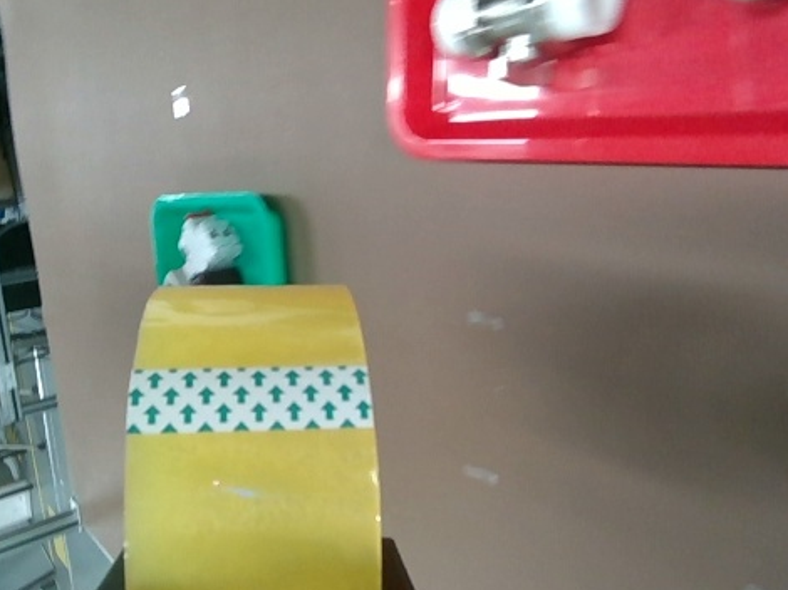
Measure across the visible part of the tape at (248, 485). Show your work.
Physical size ≈ 5.0 cm
Edge pixels: (124, 510), (378, 494)
Size in pixels = √((378 - 124)² + (510 - 494)²) = 255 px
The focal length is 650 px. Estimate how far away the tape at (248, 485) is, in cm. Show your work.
Depth = focal length × physical size / size in pixels = 650 × 5.0 / 255 = 12.7 cm
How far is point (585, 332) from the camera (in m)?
0.42
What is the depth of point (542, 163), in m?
0.42
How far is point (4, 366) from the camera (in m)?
2.03
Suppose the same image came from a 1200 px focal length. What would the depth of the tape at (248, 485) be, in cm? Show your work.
Depth = focal length × physical size / size in pixels = 1200 × 5.0 / 255 = 23.5 cm
